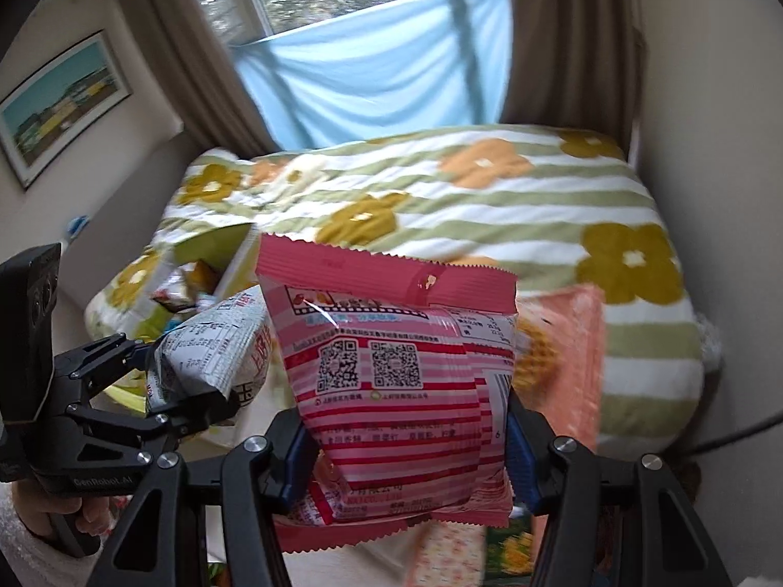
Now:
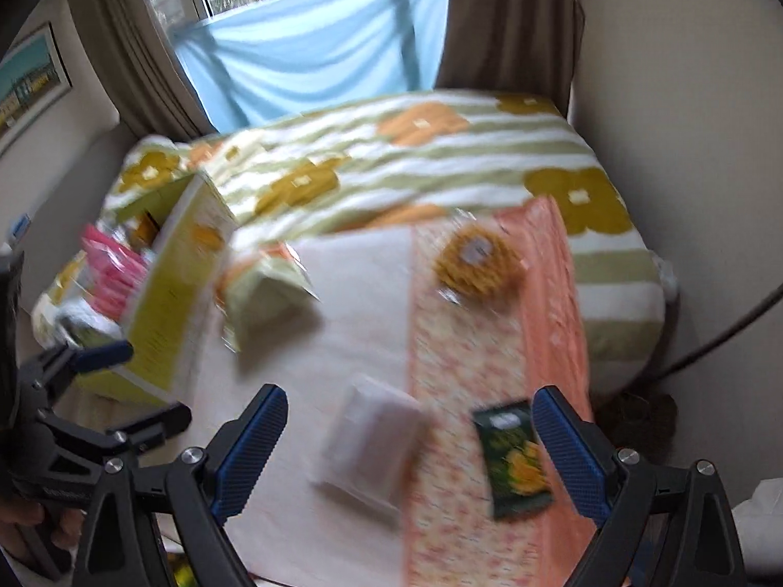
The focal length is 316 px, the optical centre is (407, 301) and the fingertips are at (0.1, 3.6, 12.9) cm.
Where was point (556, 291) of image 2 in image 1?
[584, 392]
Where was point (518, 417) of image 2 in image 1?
[522, 510]
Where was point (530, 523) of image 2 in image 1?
out of view
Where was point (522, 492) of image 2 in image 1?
[509, 572]
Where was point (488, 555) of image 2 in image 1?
out of view
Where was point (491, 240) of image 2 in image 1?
[531, 335]
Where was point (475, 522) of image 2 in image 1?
out of view
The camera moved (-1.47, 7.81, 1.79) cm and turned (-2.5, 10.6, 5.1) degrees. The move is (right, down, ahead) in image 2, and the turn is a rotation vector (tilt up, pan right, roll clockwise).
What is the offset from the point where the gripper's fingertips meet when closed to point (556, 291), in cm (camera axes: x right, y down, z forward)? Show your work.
Match in image 1: (584, 392)
Lens distortion: too large to triangulate
Depth by eye ≈ 27.2 cm
Right of the camera ≈ 13.9 cm
Down from the camera ≈ -0.9 cm
Offset = (right, down, depth) − fingertips = (13.9, -0.9, 27.2) − (0.1, 3.6, 12.9) = (13.8, -4.5, 14.3) cm
Between the fingers? no
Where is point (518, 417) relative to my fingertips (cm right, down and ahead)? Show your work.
Match in image 1: (522, 510)
Lens distortion: too large to triangulate
Depth by eye ≈ 23.9 cm
Right of the camera ≈ 9.3 cm
Down from the camera ≈ 9.6 cm
Offset = (right, down, depth) − fingertips = (9.3, 9.6, 23.9) − (0.1, 3.6, 12.9) = (9.2, 6.0, 11.0) cm
Between the fingers? no
